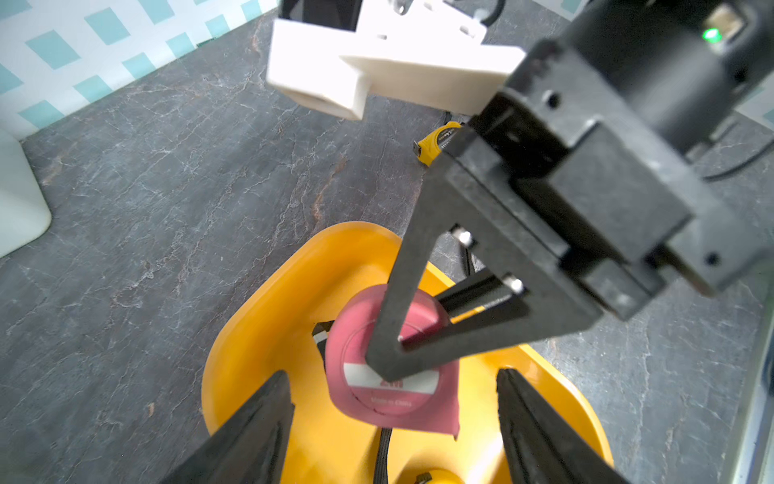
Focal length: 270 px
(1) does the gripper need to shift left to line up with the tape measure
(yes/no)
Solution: no
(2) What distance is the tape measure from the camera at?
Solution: around 29.6 centimeters
